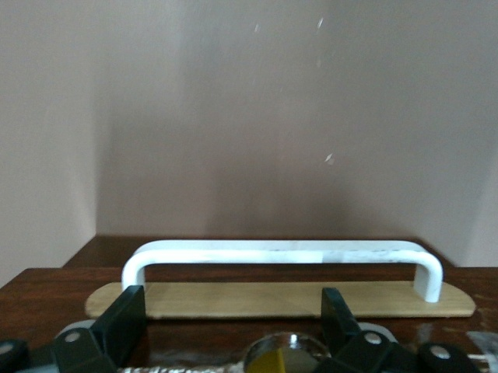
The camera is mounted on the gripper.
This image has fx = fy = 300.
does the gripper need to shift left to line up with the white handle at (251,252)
no

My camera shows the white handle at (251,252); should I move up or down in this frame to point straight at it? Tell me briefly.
Up, in the image.

